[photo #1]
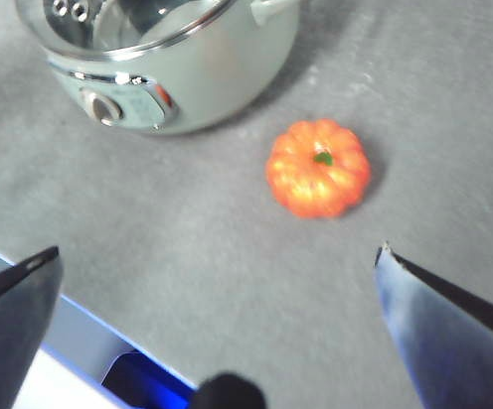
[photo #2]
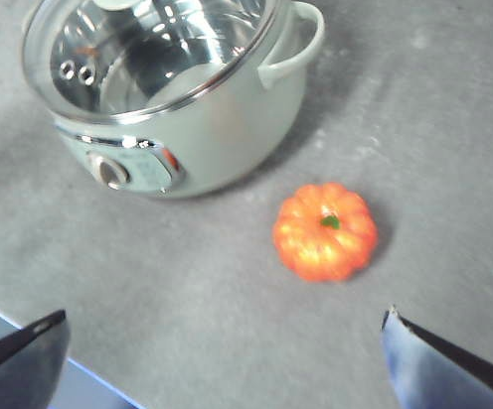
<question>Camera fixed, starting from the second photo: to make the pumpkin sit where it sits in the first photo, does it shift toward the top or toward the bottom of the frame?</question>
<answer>toward the top</answer>
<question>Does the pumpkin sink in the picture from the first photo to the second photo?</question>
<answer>yes</answer>
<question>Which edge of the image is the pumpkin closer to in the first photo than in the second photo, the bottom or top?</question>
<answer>top</answer>
